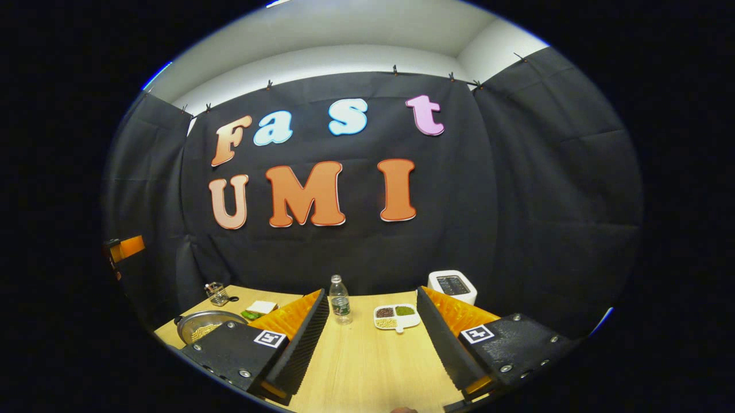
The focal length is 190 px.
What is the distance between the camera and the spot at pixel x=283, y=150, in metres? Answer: About 0.793 metres.
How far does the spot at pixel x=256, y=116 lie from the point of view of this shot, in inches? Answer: Around 31.3 inches.
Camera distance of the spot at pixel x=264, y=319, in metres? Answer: The camera is 0.080 metres from the spot at pixel x=264, y=319.
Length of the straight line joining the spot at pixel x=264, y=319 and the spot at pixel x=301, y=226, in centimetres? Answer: Best guess: 75.0 centimetres.
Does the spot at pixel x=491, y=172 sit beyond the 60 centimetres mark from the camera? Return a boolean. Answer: True
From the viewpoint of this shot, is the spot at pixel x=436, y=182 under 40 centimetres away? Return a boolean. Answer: False
